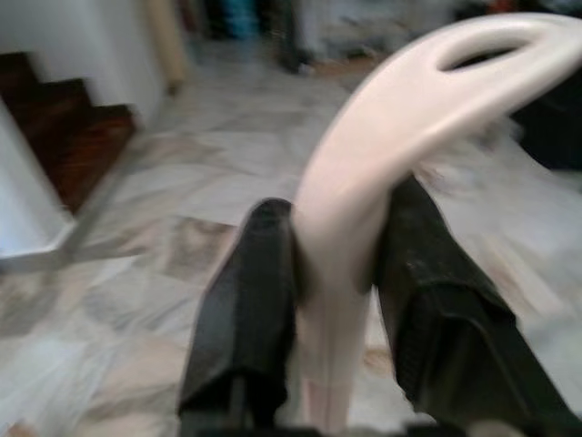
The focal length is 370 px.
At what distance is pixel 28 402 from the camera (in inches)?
36.51

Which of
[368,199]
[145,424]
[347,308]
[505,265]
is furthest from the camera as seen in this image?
[505,265]

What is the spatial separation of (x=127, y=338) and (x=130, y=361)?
0.08 metres

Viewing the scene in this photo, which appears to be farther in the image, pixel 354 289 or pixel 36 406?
pixel 36 406

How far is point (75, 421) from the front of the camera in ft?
2.88

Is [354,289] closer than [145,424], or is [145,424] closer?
[354,289]

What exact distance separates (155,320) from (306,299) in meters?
1.11

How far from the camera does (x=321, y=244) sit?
0.07 meters

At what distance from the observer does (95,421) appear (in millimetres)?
872

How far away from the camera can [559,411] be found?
0.07m

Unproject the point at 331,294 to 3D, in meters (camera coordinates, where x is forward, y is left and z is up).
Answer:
(0.081, -0.008, -0.018)

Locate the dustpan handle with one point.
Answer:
(363, 173)

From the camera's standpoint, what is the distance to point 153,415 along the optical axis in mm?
866

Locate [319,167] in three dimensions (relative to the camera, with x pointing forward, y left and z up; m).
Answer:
(0.071, -0.005, 0.009)

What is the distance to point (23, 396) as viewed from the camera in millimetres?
941

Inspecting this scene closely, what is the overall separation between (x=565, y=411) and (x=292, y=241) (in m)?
0.06

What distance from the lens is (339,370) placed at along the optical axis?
0.354ft

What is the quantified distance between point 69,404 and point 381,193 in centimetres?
112.7
